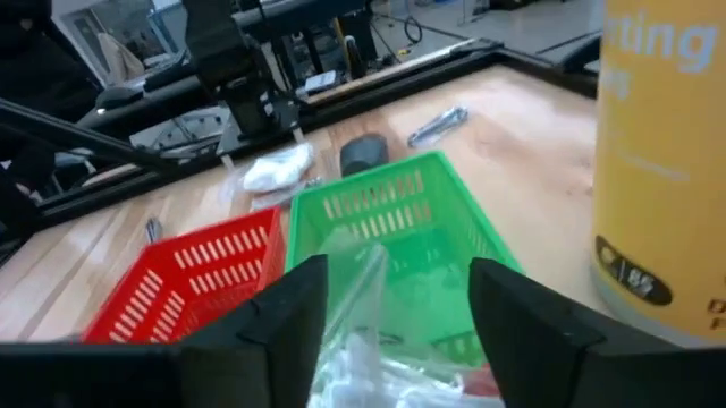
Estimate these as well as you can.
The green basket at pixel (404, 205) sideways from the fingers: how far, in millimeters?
20 millimeters to the right
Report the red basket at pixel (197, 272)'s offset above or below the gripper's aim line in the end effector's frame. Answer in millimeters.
95 millimeters down
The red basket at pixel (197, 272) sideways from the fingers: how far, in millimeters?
141 millimeters to the left
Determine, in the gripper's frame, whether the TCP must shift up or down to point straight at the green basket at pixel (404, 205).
down
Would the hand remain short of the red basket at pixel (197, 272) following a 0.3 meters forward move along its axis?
no
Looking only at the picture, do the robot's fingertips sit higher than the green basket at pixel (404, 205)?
no
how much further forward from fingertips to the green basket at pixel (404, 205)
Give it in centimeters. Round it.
approximately 17 centimeters
